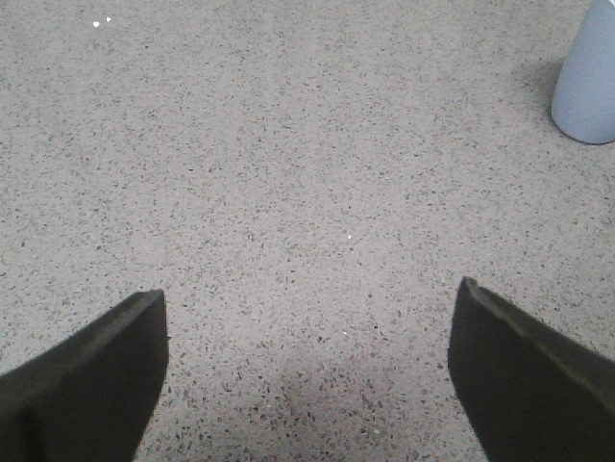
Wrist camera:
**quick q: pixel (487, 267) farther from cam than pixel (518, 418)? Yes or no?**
yes

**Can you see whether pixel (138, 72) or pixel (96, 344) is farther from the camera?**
pixel (138, 72)

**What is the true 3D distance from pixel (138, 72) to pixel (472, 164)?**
10.9 inches

